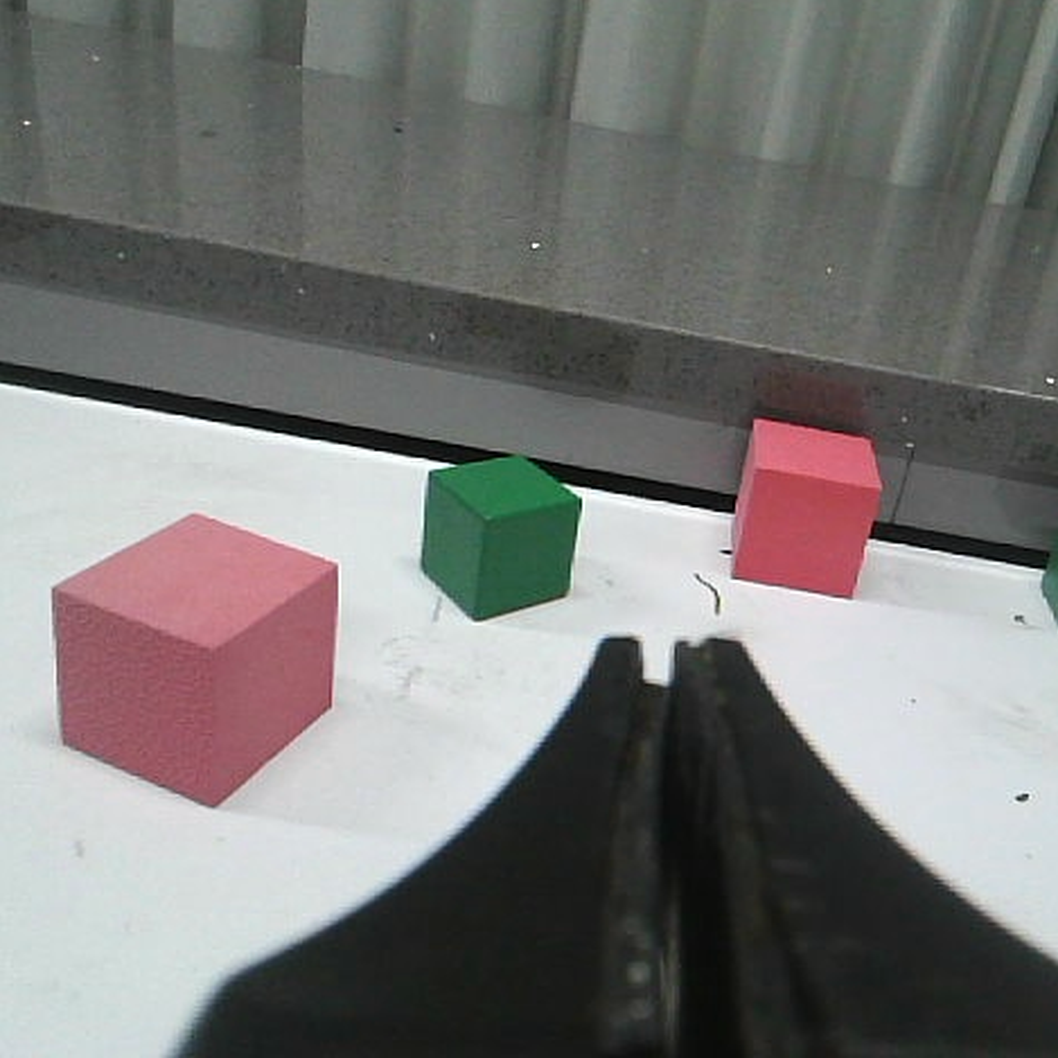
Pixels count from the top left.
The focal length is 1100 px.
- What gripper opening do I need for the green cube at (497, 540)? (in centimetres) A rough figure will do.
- That'd be about 7 centimetres.
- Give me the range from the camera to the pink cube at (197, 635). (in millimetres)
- Approximately 324 millimetres.
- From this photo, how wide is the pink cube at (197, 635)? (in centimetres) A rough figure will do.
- Maybe 9 centimetres.
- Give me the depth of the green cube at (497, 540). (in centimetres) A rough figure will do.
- Estimated at 45 centimetres.
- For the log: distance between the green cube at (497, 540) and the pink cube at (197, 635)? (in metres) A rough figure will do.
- Estimated: 0.14 metres.
